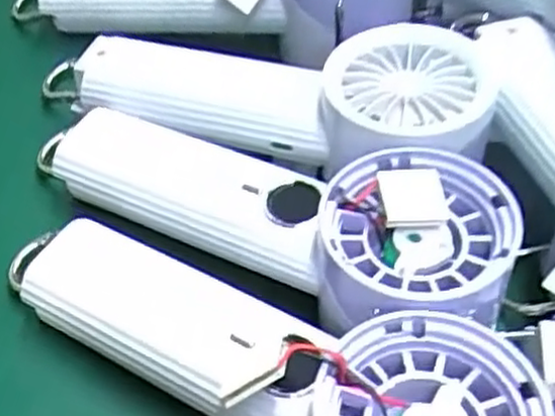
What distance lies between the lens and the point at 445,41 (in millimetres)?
292

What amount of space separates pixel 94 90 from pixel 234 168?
0.07 meters

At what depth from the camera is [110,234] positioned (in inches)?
10.88

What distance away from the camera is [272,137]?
29.5 centimetres

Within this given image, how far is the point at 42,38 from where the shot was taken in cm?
35.4

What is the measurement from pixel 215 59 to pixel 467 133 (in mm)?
116

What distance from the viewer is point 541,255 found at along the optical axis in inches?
12.14

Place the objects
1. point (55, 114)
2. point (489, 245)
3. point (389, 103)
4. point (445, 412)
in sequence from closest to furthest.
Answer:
point (445, 412) → point (489, 245) → point (389, 103) → point (55, 114)

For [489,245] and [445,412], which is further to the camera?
[489,245]

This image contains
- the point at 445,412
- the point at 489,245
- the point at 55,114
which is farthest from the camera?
the point at 55,114

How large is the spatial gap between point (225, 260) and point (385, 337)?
75 mm

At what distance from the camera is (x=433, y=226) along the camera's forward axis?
249 mm

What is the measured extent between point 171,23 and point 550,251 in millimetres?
204

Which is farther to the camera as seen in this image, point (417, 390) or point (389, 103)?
point (389, 103)

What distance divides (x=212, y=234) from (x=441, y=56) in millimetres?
112

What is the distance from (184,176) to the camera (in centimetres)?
32.8

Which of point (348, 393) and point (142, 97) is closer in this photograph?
point (348, 393)

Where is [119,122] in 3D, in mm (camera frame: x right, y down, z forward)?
(-65, -35, 311)

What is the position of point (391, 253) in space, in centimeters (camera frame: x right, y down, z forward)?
(3.7, 1.5, 25.0)

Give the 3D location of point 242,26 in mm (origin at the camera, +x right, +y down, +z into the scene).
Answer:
(-17, -85, 355)

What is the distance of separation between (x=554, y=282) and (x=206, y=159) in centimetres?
13.9

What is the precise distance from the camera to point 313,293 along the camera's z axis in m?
0.27

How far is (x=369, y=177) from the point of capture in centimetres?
26.3
